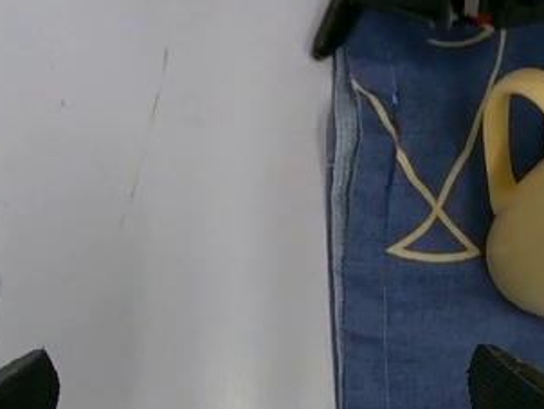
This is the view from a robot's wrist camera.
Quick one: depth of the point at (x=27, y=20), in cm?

about 35.8cm

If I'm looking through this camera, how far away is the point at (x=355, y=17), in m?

about 0.366m

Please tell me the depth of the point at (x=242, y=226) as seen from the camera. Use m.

about 0.341m

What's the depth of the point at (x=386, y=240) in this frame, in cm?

about 33.6cm

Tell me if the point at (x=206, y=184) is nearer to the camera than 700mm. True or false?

true

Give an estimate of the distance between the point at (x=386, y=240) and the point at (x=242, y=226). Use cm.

about 6.9cm

